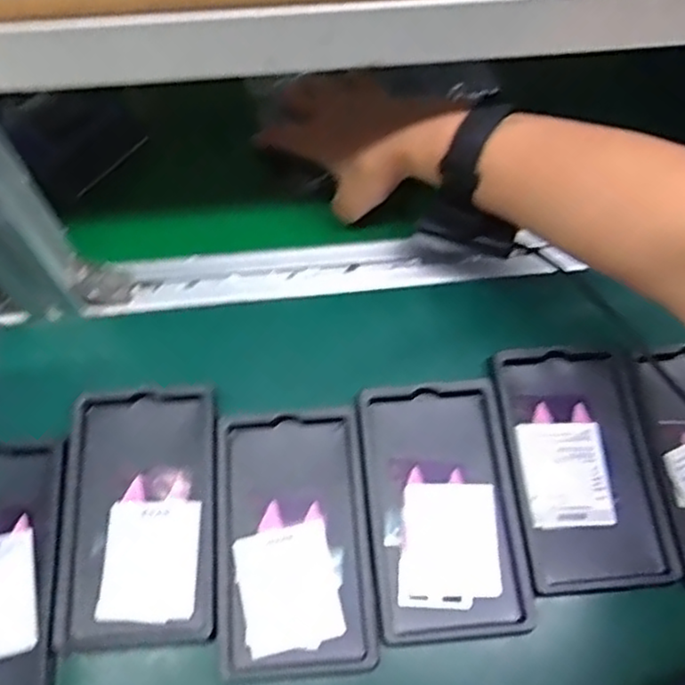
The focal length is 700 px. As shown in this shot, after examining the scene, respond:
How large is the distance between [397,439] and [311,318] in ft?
0.39

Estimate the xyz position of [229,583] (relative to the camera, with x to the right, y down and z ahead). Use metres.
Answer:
(-0.068, 0.145, 0.420)

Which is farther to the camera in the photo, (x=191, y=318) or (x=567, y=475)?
(x=191, y=318)

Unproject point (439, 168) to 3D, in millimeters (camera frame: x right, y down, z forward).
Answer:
(62, -113, 451)

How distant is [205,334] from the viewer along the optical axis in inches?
20.57

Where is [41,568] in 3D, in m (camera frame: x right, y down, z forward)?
(-0.184, 0.138, 0.425)

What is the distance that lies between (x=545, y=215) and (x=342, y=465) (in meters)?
0.20

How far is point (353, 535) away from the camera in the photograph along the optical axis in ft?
1.44

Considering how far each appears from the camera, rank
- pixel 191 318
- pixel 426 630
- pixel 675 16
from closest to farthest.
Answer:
pixel 675 16
pixel 426 630
pixel 191 318

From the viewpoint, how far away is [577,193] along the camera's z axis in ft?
1.33

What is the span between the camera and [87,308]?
0.50 m

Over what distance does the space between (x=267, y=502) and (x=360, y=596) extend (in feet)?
0.27

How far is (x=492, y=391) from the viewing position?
1.546 ft

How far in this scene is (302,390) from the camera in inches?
20.95

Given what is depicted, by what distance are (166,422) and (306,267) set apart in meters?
0.16

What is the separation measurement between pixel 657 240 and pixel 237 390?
0.31m

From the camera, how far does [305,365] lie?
1.740 ft

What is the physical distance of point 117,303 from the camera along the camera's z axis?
50.8 cm

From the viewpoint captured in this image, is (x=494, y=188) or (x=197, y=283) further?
(x=197, y=283)

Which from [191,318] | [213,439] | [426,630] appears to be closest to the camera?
[426,630]

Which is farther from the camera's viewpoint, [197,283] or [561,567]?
[197,283]

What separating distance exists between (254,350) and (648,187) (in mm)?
291

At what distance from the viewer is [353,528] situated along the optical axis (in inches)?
17.37
